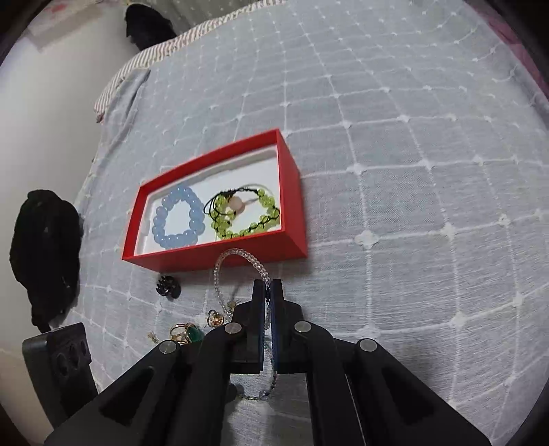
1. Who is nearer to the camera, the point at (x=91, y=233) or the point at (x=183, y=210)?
the point at (x=183, y=210)
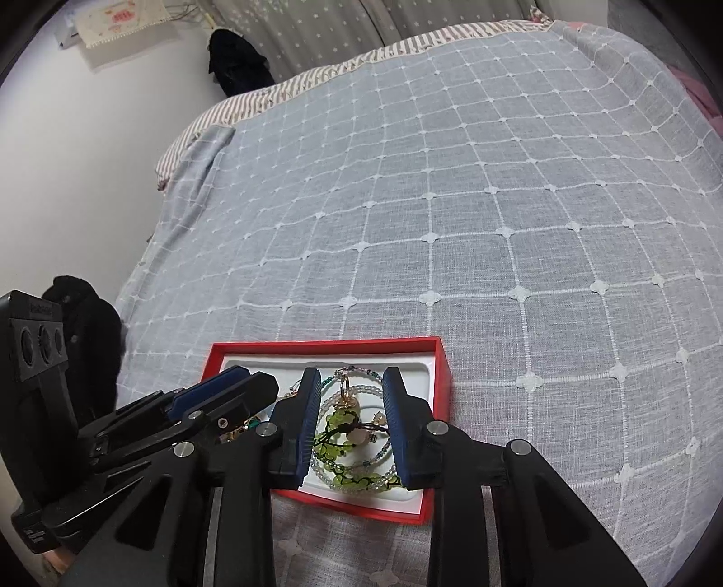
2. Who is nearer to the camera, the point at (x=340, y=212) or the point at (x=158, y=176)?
the point at (x=340, y=212)
